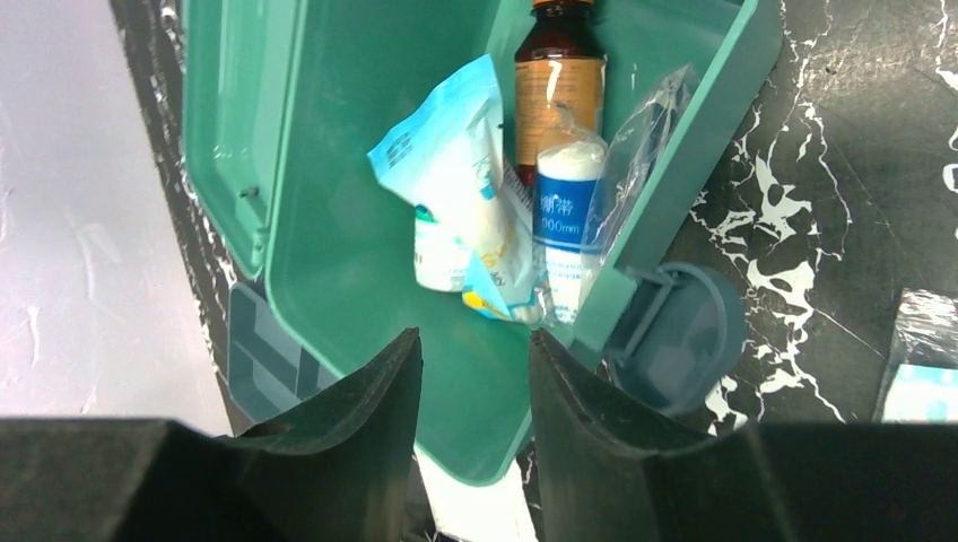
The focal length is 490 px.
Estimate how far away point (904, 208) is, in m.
0.199
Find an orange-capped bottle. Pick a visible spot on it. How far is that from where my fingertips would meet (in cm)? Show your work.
Where the fingertips would meet: at (473, 338), depth ≈ 14.9 cm
Orange-capped bottle: at (560, 55), depth ≈ 21.7 cm
Forward = object depth - fingertip depth = 21.7 - 14.9 = 6.8 cm
Right of the fingertips ≈ 3.8 cm
Down from the fingertips ≈ -11.7 cm
Total distance = √(forward² + right² + down²) = √(6.8² + 3.8² + (-11.7)²) = 14.1 cm
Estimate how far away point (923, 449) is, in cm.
3.2
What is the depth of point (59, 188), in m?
0.507
